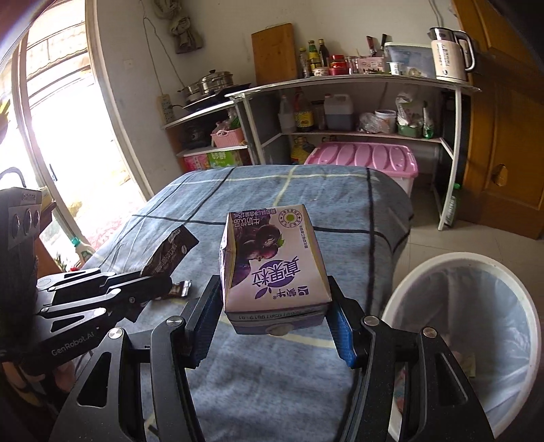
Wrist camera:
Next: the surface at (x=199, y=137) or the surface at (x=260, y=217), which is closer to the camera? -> Of the two, the surface at (x=199, y=137) and the surface at (x=260, y=217), the one nearest the camera is the surface at (x=260, y=217).
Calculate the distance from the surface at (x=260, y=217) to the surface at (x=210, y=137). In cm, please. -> The Euclidean distance from the surface at (x=260, y=217) to the surface at (x=210, y=137) measures 135.9 centimetres.
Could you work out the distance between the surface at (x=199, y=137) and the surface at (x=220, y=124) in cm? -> The surface at (x=220, y=124) lies at a distance from the surface at (x=199, y=137) of about 25.7 centimetres.
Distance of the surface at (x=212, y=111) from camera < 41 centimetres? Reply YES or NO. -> NO.
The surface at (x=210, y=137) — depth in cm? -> The depth of the surface at (x=210, y=137) is 127.7 centimetres.
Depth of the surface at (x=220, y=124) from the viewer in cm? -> The surface at (x=220, y=124) appears at a camera distance of 113.3 centimetres.
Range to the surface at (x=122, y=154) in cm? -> The distance between the camera and the surface at (x=122, y=154) comes out to 111.2 centimetres.
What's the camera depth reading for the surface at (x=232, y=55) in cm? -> The camera is separated from the surface at (x=232, y=55) by 112.7 centimetres.
